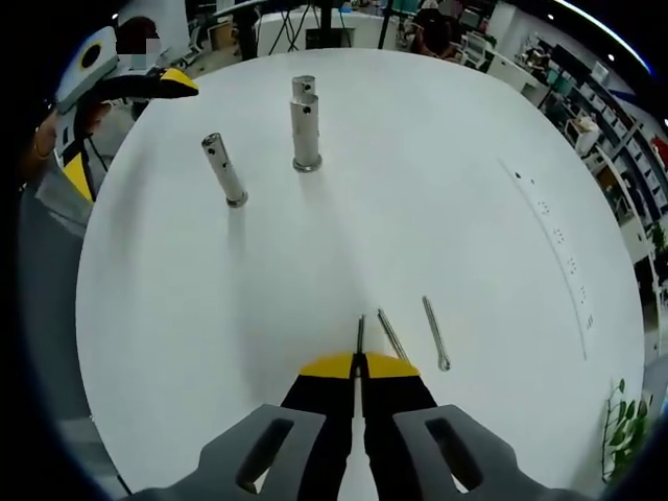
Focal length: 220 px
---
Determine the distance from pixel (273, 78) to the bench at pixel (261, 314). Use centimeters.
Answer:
Roughly 35.8 cm in a straight line.
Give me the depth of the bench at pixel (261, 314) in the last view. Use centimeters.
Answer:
12.8 cm or so.
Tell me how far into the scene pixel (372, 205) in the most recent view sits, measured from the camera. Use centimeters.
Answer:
Around 16.8 cm.
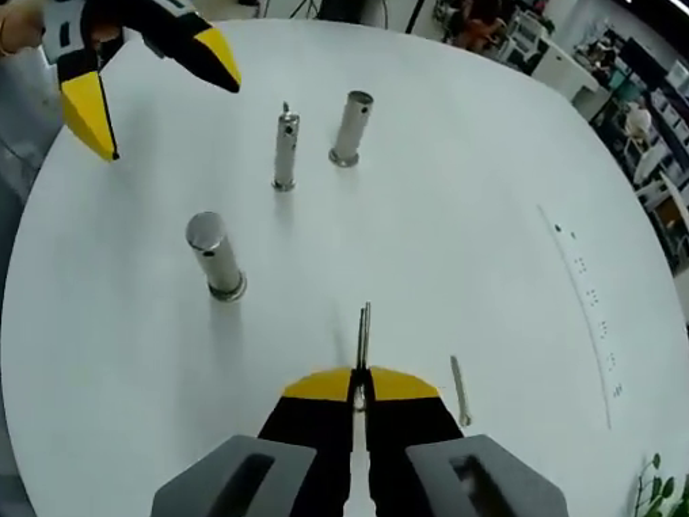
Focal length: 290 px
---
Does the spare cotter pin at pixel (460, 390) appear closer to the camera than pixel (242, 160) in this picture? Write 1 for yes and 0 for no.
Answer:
1
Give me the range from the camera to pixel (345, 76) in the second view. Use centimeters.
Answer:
I'd estimate 31.0 cm.
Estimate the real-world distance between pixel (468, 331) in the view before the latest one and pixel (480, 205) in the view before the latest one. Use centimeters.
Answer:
Roughly 12.0 cm.
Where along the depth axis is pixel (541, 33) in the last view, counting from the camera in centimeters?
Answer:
Its depth is about 197.1 cm.
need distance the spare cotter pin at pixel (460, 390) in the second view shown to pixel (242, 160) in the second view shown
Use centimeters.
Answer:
Roughly 24.3 cm.
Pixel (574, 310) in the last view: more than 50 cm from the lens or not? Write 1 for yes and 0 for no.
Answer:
0
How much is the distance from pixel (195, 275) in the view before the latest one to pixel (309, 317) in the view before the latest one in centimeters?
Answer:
I'd say 9.0 cm.
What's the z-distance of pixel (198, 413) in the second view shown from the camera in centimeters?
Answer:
It's 13.4 cm away.
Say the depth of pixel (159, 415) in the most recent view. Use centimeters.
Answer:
Around 12.6 cm.
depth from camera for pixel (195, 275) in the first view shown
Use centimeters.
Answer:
Around 13.3 cm.
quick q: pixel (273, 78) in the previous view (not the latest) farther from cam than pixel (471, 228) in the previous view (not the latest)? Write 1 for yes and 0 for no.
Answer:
1
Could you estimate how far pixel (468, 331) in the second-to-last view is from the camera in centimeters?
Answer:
Somewhere near 13.4 cm.
